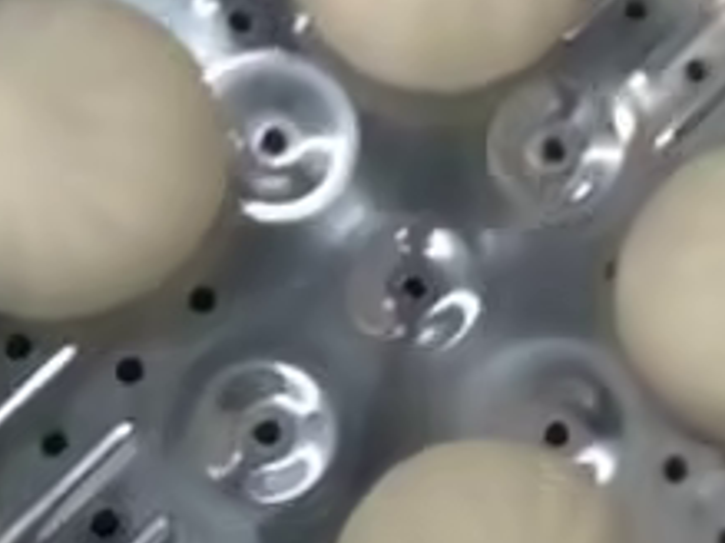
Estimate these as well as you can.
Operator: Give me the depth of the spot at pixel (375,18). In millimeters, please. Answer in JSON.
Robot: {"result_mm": 251}
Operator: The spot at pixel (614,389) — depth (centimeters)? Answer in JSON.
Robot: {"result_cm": 25.8}
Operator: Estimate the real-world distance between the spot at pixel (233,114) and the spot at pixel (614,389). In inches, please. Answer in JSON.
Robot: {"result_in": 4.6}
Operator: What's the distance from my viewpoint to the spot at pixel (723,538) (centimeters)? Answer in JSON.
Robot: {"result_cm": 25.1}
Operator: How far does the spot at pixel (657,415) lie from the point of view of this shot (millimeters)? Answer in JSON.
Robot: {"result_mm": 255}
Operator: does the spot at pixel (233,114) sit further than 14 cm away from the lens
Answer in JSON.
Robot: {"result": true}
